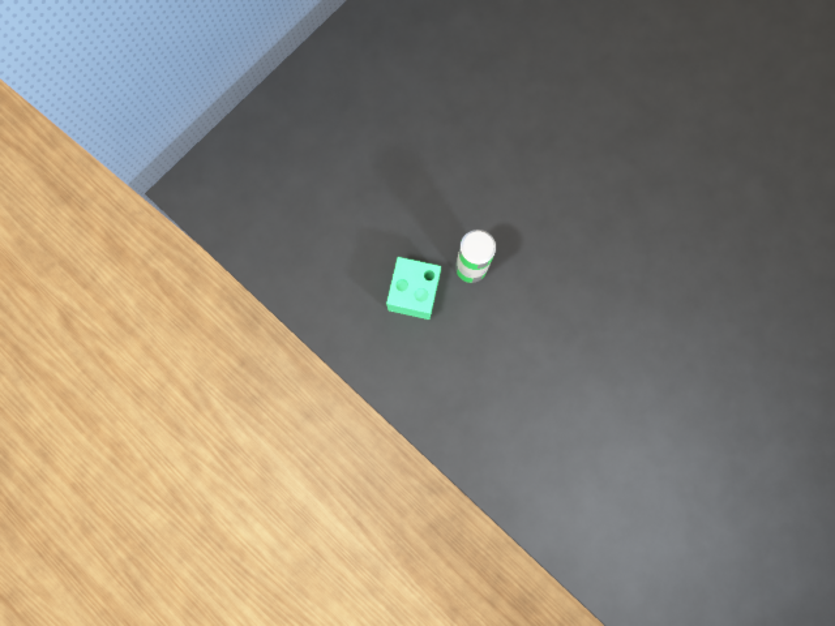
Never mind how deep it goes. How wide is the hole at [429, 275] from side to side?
~1.8 centimetres
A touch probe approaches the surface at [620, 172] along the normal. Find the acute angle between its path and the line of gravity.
~0 degrees
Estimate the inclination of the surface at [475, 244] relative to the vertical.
~90 degrees
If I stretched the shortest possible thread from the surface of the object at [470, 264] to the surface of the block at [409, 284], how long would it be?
~2.8 centimetres
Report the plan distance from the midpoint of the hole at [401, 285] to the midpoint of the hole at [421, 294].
~3.5 centimetres
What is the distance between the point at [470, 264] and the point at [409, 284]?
~11.2 centimetres
